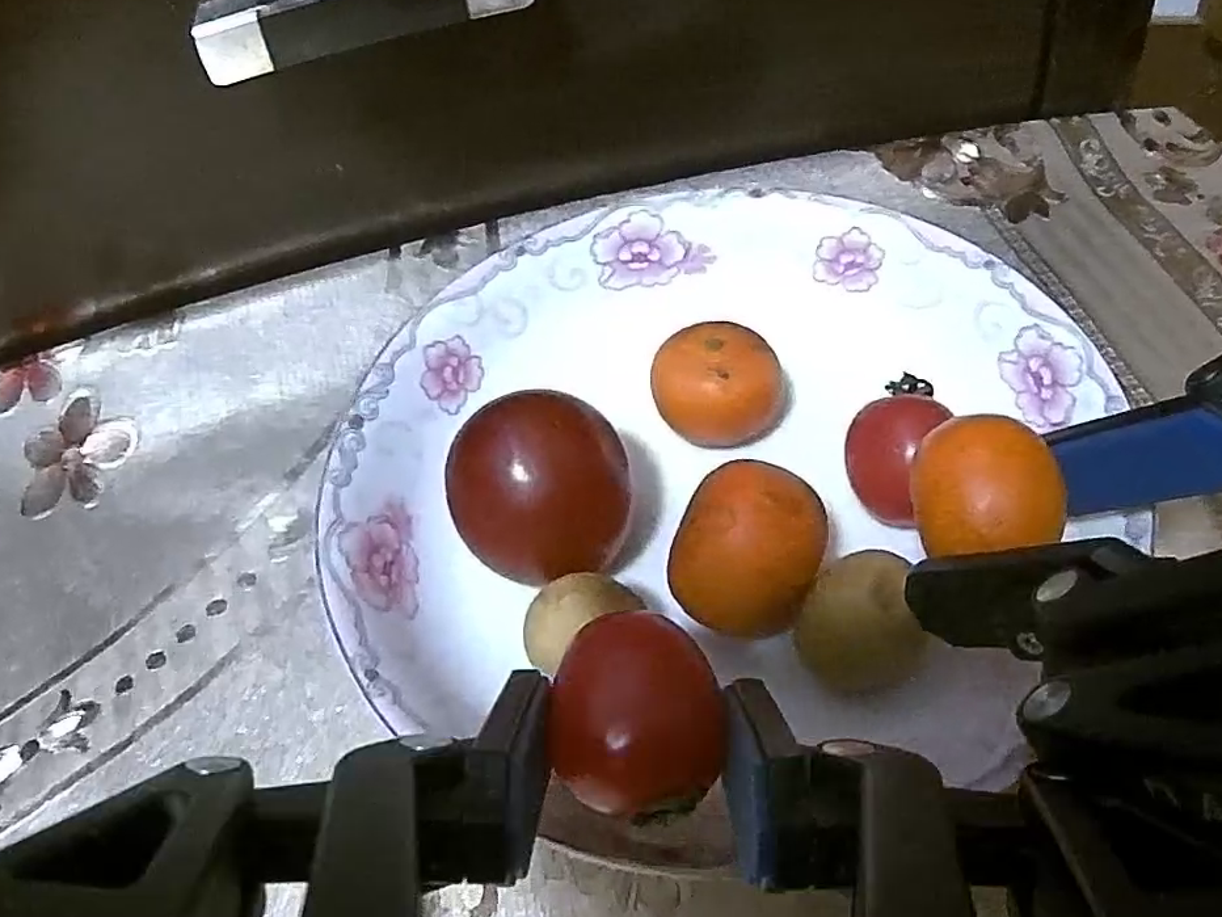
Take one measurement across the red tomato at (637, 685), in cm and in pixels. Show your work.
Actual size ≈ 3.3 cm
Edges: (637, 611), (637, 817)
Size in the image = 817 − 611 = 206 px
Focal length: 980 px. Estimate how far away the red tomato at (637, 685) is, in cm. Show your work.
Distance from the camera = focal length × actual size / size in the image = 980 × 3.3 / 206 = 15.7 cm
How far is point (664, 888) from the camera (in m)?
0.181
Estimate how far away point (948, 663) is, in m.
0.196
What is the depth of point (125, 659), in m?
0.219
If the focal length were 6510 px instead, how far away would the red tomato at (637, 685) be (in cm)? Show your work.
Distance from the camera = focal length × actual size / size in the image = 6510 × 3.3 / 206 = 104.3 cm
